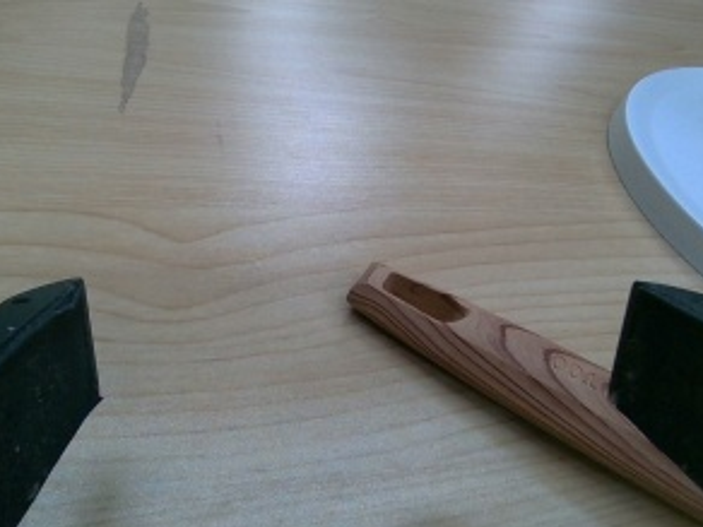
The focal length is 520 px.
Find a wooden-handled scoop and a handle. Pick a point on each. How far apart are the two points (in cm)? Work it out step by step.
Wooden-handled scoop: pixel (576, 398), depth ~ 12.5 cm
Handle: pixel (506, 362), depth ~ 13.2 cm
Gap across the image ~ 1.6 cm
Depth gap = 13.2 - 12.5 = 0.7 cm
Total distance = sqrt(gap across the image**2 + depth gap**2) = sqrt(1.6**2 + 0.7**2) = 1.7 cm
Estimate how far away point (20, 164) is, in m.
0.17
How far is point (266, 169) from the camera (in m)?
0.19
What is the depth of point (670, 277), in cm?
18.2
